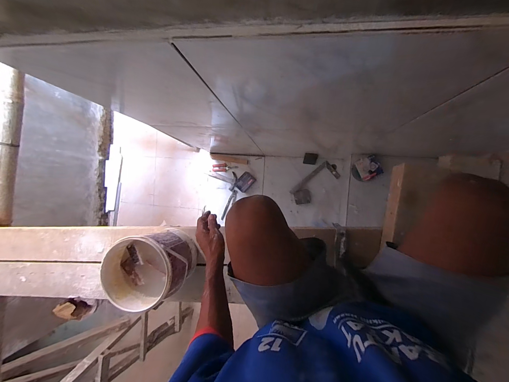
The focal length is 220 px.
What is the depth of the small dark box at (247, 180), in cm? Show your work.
Opposite edges: (252, 174), (238, 189)
Real span across the view ~ 13.2 cm
Span in the image = sqrt((252 - 238)**2 + (189 - 174)**2) = 21 px
Distance = focal length * real span / span in the image = 220 * 13.2 / 21 = 138.3 cm
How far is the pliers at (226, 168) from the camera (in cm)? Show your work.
Opposite edges: (212, 167), (238, 167)
Real span across the view ~ 17.3 cm
Span in the image = 238 - 212 = 26 px
Distance = focal length * real span / span in the image = 220 * 17.3 / 26 = 146.4 cm
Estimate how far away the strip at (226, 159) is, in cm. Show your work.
Opposite edges: (210, 156), (248, 161)
Real span across the view ~ 25.8 cm
Span in the image = sqrt((248 - 210)**2 + (161 - 156)**2) = 38 px
Distance = focal length * real span / span in the image = 220 * 25.8 / 38 = 149.4 cm
